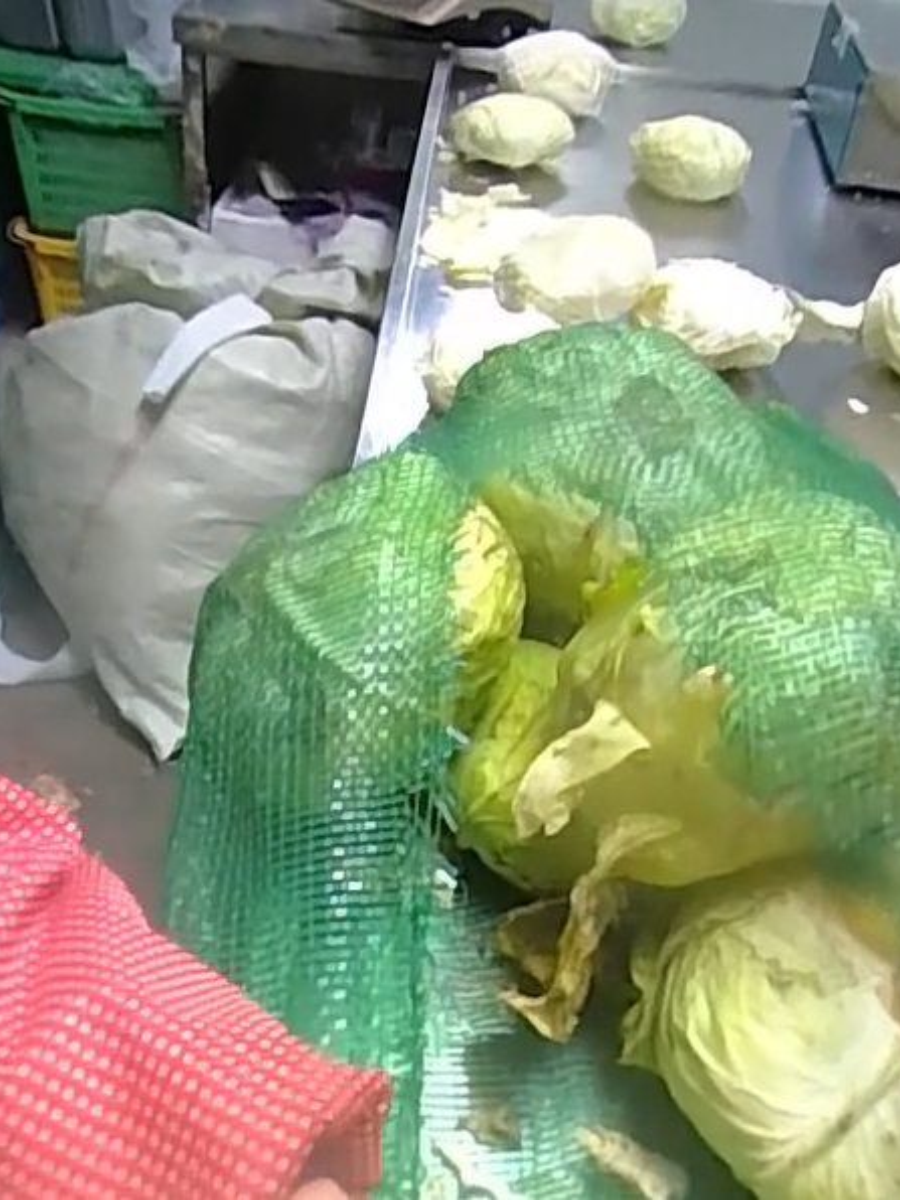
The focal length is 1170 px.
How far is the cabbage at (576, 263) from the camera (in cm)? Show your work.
Endpoints: (494, 278), (656, 261)
Real size ≈ 16.2 cm
Size in pixels = √((656 - 494)² + (278 - 261)²) = 163 px
Distance from the camera = focal length · real size / size in pixels = 1170 · 16.2 / 163 = 116.3 cm
